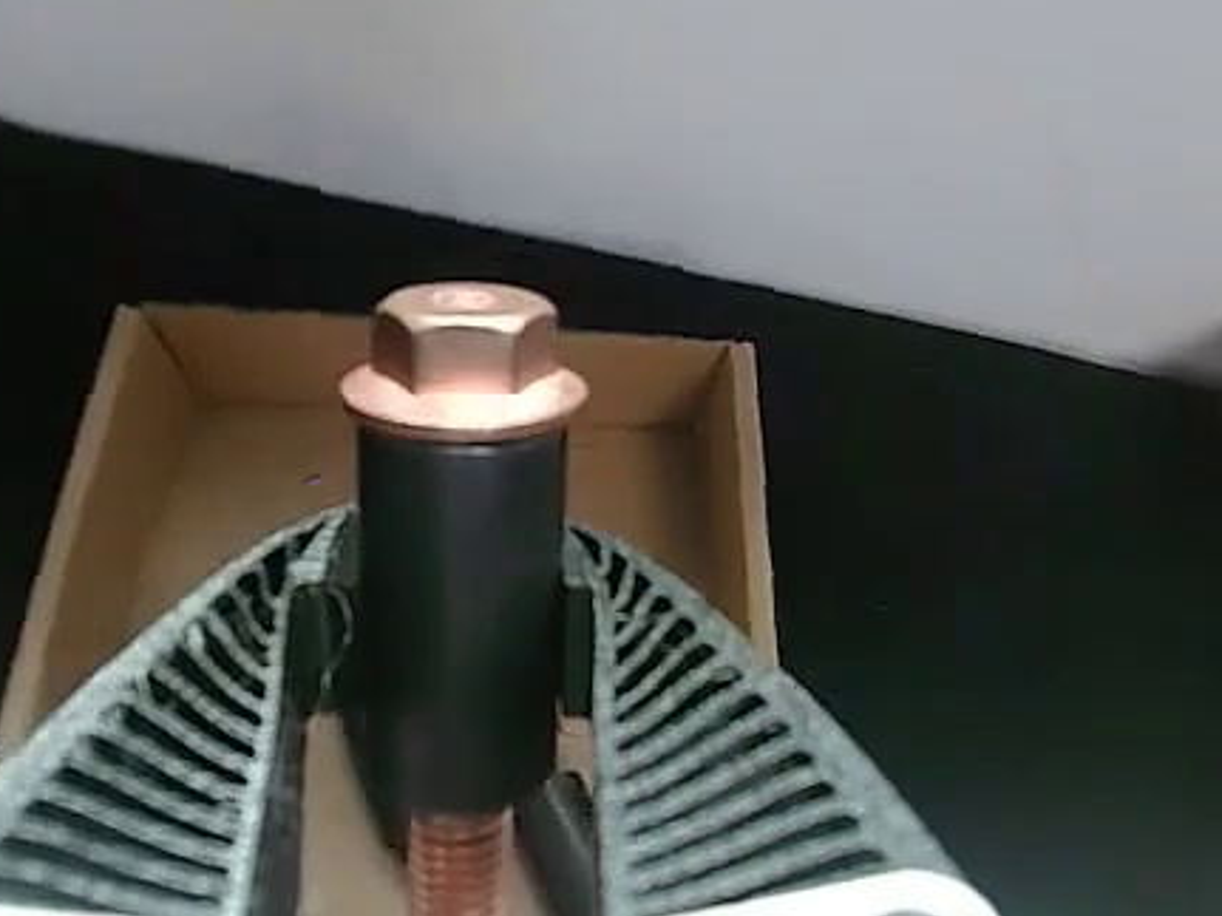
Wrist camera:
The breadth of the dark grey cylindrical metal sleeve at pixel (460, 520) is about 1.9cm.
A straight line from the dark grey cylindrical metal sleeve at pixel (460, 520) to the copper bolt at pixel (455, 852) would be 3.7cm long.
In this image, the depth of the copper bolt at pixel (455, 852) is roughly 13.0cm.
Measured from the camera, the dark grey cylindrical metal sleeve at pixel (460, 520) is 11.9cm away.
